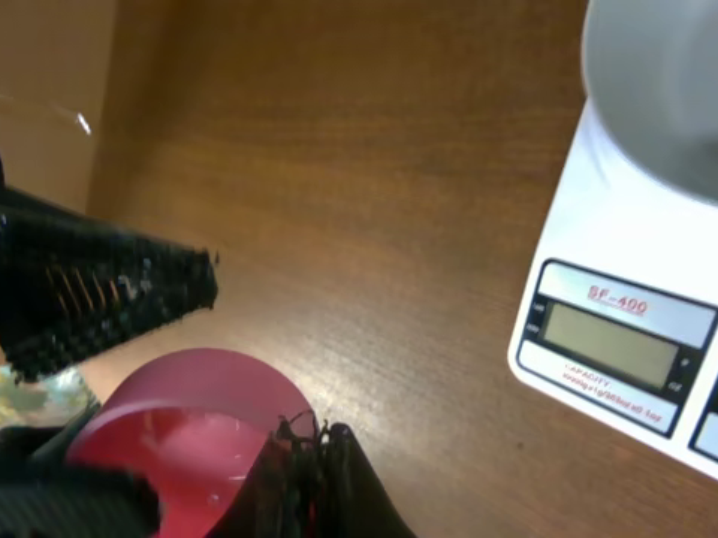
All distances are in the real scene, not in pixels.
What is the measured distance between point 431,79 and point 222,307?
284 millimetres

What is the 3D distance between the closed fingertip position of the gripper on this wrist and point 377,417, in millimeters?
240

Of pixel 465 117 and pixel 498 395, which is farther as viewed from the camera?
pixel 465 117

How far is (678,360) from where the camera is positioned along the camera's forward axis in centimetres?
19.8

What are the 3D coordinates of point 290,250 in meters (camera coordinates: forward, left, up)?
(0.396, 0.056, 0.015)

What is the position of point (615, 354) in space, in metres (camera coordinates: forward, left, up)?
(0.214, -0.108, -0.036)

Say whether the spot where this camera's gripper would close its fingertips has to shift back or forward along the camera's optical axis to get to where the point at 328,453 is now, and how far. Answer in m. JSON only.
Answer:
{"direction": "back", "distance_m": 0.017}

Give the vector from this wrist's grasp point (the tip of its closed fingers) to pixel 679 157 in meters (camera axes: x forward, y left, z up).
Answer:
(0.069, -0.110, 0.071)

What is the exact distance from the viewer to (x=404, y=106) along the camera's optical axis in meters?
0.324

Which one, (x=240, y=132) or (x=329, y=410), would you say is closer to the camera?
(x=329, y=410)

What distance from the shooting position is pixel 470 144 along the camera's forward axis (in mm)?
289

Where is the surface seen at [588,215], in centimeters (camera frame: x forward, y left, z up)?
(21.9, -9.9, 2.3)

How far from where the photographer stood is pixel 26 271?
5.23 inches

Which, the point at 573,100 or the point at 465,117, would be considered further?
the point at 465,117

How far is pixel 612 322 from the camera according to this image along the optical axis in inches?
8.42

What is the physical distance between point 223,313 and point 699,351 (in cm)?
37.5

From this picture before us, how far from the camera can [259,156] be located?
1.434 ft

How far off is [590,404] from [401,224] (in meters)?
0.152

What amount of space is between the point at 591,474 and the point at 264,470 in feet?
0.705

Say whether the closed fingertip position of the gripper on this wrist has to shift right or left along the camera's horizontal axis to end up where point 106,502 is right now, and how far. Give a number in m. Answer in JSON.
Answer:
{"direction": "left", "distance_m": 0.027}

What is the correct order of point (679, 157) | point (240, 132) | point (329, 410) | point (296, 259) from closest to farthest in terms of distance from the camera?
point (679, 157), point (329, 410), point (296, 259), point (240, 132)

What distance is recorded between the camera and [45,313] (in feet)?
0.464

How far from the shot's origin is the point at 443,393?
0.291 m

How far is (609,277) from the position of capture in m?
0.214

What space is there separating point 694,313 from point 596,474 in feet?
0.294

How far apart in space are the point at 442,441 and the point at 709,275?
163 millimetres

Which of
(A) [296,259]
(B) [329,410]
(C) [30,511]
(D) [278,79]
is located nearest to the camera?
(C) [30,511]
